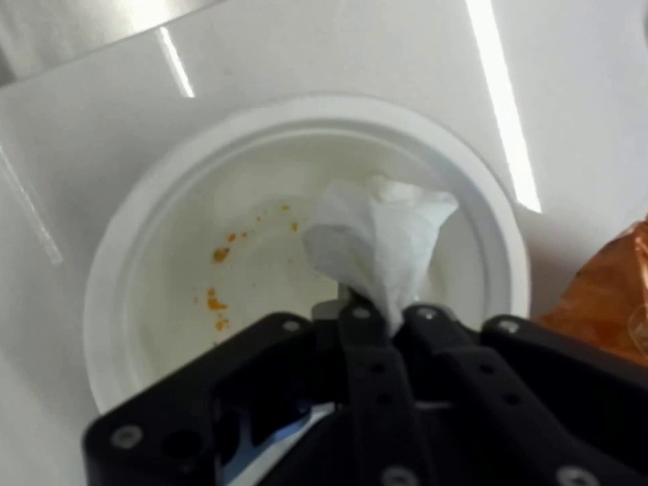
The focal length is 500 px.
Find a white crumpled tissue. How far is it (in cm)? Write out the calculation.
Pixel: (376, 236)
Edge pixels: (311, 218), (428, 268)
Size in pixels = sqrt((428 - 311)^2 + (268 - 218)^2) = 127 px
True size: about 3.7 cm
Depth = focal length * true size / size in pixels = 500 * 3.7 / 127 = 14.6 cm
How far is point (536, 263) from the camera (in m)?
0.244
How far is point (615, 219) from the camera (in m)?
0.246
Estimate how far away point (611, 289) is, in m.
0.177
